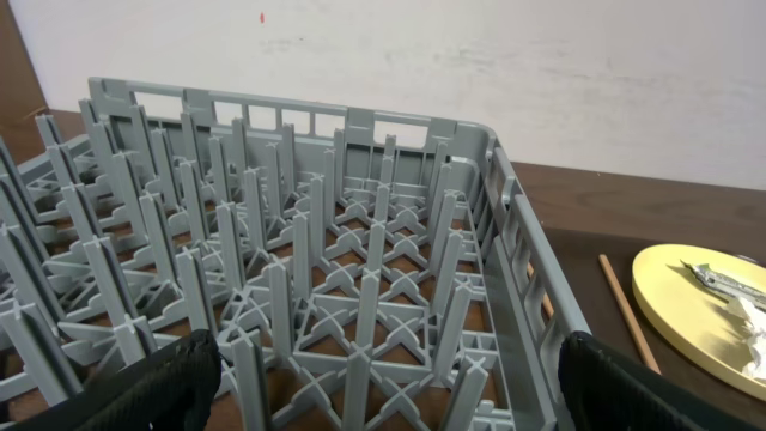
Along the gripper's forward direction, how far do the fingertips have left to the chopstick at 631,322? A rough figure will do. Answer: 185 mm.
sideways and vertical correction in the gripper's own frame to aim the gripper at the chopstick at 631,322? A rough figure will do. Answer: Right: 209 mm, down: 154 mm.
